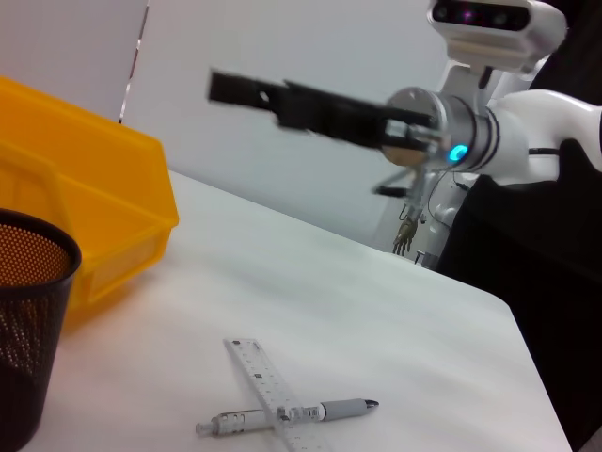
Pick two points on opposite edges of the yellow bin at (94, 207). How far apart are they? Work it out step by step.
Real size ≈ 17.9 cm
Opposite edges: (36, 90), (133, 277)
Size in the image = √((133 - 36)² + (277 - 90)²) = 211 px
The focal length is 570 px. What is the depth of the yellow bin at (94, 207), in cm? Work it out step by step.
Distance from the camera = focal length · real size / size in the image = 570 · 17.9 / 211 = 48.4 cm
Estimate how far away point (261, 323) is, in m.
0.498
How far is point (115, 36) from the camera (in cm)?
71.6
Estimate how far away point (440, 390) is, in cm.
49.5
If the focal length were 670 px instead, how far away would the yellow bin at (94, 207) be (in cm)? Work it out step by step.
Distance from the camera = focal length · real size / size in the image = 670 · 17.9 / 211 = 56.8 cm
